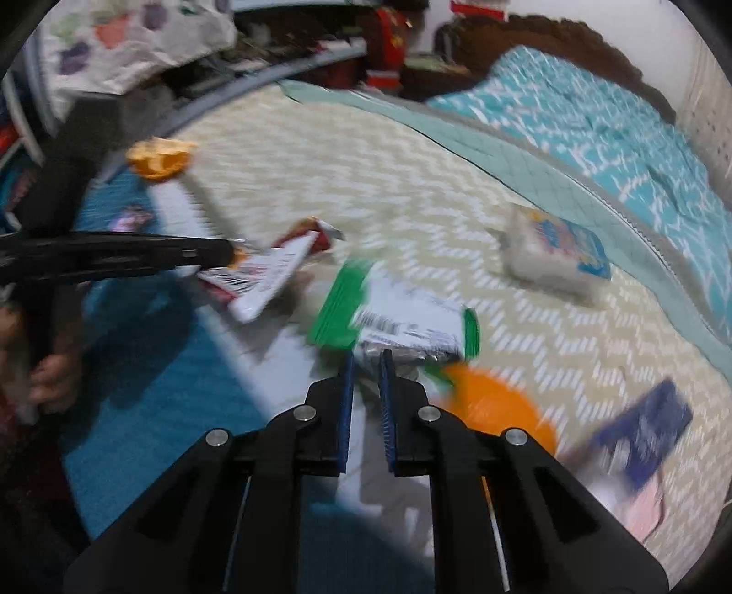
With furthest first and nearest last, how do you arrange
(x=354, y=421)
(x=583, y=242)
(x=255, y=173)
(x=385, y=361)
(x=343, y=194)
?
1. (x=255, y=173)
2. (x=343, y=194)
3. (x=583, y=242)
4. (x=354, y=421)
5. (x=385, y=361)

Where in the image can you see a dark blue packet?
(649, 433)

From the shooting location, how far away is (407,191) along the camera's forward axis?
26.7 cm

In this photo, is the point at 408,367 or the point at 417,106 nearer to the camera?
the point at 408,367

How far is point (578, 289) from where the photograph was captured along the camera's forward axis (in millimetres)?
189

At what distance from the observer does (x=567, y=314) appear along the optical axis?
18.4 centimetres

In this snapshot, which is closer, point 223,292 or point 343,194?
point 223,292

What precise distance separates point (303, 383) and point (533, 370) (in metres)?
0.148

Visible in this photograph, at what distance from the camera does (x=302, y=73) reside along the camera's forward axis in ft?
3.452

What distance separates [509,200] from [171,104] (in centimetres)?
96.4

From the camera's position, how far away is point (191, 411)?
0.140 metres

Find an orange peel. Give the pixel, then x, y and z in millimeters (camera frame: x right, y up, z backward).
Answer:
(498, 411), at (63, -55, -114)

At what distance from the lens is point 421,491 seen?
11.8 centimetres

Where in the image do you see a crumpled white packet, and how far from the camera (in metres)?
[554,251], 0.179 metres

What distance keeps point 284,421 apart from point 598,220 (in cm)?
39.4

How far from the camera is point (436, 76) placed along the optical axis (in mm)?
1260

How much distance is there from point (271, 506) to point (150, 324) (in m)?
0.199

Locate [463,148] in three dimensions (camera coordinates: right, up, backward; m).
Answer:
(0.135, 0.203, -0.335)

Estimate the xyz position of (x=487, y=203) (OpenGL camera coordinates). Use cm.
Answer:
(12.8, 9.6, -26.5)

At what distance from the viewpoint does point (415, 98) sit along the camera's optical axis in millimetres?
1445
